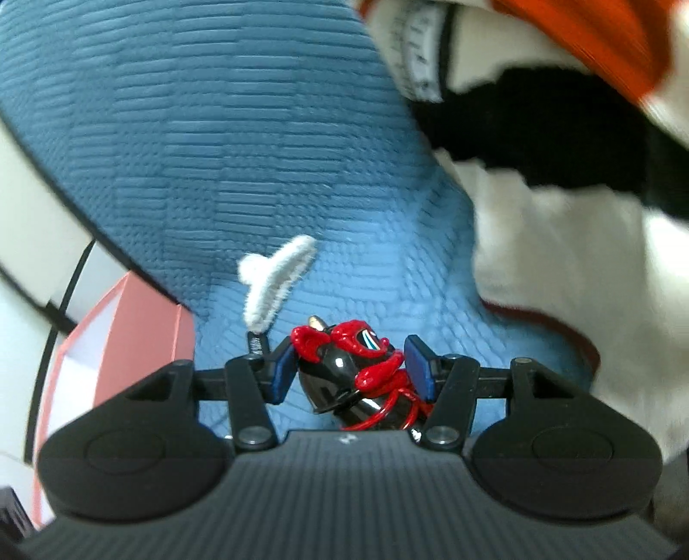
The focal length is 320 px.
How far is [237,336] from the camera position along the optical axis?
0.340 metres

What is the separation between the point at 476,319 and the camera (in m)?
0.216

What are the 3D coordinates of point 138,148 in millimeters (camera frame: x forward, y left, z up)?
(256, 211, 118)

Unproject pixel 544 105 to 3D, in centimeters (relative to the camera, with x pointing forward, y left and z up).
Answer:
(10.7, -8.5, 6.9)

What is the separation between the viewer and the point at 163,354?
1.039ft

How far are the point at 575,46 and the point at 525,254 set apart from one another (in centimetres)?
11.5

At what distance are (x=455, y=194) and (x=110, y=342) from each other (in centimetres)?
38.2

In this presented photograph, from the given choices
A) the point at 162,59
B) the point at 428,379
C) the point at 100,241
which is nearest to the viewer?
the point at 428,379

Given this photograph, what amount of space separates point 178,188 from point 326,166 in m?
0.157

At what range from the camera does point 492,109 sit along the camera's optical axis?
0.138 m

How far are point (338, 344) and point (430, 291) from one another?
0.130 metres

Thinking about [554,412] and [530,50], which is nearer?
[554,412]

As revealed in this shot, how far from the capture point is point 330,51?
23.1 cm

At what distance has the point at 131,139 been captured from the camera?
24.8cm

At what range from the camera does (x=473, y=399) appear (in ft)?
0.230

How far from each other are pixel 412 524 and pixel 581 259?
0.134 m

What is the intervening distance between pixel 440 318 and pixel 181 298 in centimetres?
31.6

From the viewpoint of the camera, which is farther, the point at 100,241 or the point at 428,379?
the point at 100,241

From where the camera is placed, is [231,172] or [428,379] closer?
[428,379]

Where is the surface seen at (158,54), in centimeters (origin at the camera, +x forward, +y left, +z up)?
(20.4, 17.2, 19.1)

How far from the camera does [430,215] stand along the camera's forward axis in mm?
295

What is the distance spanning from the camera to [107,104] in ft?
0.718

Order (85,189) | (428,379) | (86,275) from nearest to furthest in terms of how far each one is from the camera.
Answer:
(428,379)
(85,189)
(86,275)
